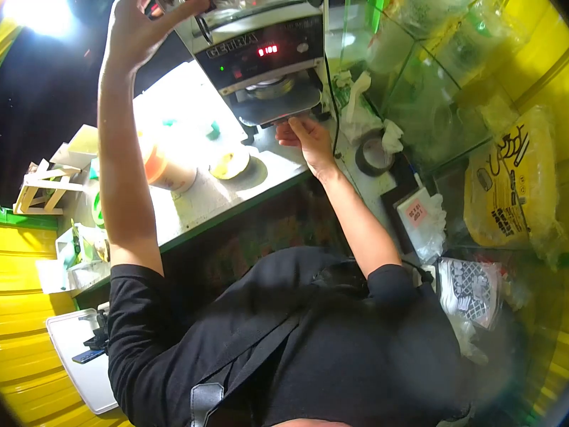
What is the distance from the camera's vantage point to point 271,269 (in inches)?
15.65

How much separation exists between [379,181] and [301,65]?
1.138ft

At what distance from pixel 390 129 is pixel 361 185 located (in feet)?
0.549

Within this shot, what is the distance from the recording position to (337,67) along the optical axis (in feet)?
1.884

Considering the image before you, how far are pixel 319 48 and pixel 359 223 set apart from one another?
1.091ft

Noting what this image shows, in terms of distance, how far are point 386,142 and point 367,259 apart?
0.283m

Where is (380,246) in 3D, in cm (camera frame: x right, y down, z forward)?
(18.2, 6.3, 38.3)

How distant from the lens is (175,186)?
527 mm

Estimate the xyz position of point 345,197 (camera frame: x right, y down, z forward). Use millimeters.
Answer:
(119, -30, 420)

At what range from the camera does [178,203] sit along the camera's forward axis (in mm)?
592

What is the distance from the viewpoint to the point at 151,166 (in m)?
0.396

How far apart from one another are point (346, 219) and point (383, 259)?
0.109 m

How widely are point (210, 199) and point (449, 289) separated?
2.340 feet

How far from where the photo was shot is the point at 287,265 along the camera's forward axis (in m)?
0.396

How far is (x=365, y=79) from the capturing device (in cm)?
37.5

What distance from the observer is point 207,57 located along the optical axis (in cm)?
25.2

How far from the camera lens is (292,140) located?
17.66 inches

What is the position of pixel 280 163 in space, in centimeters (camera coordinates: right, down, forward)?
(-1.0, -13.3, 57.3)
